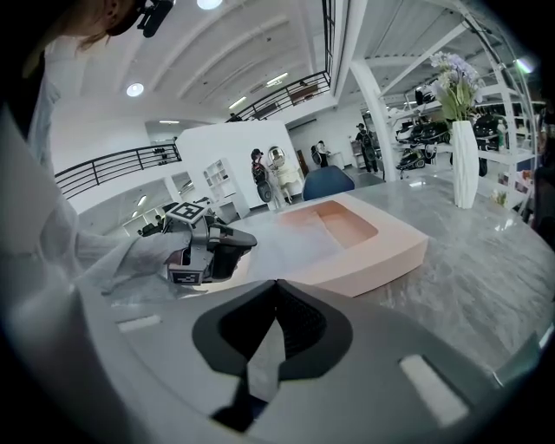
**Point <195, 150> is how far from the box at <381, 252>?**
roughly 5.14 m

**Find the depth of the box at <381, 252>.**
roughly 0.15 m

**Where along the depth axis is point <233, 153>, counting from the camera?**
roughly 3.53 m

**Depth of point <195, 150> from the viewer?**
roughly 3.70 m

